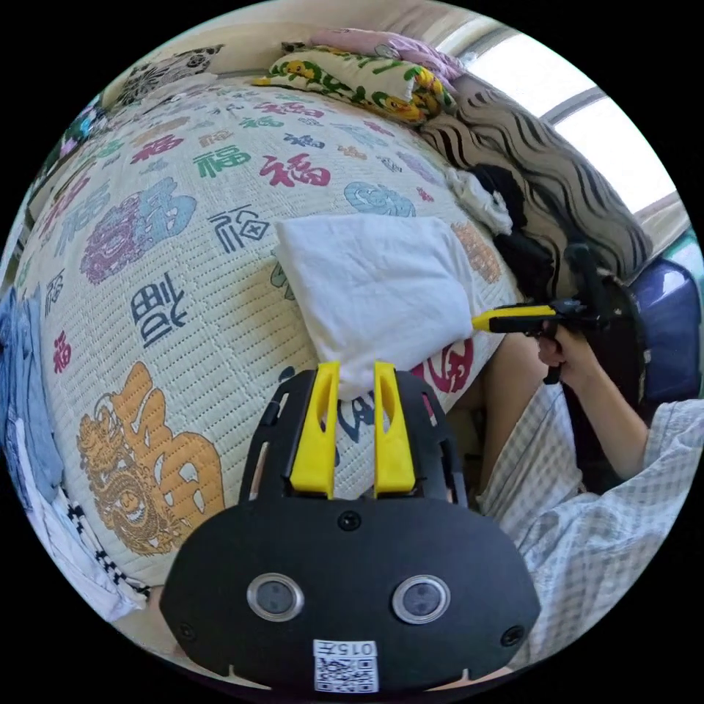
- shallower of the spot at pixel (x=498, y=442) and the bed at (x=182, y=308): bed at (x=182, y=308)
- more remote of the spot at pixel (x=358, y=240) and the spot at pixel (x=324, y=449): spot at pixel (x=358, y=240)
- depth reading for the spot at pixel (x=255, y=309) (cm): 19.0
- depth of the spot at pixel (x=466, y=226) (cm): 41.7
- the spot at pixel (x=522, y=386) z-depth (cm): 30.5
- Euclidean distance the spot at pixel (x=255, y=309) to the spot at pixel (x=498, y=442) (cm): 43.9
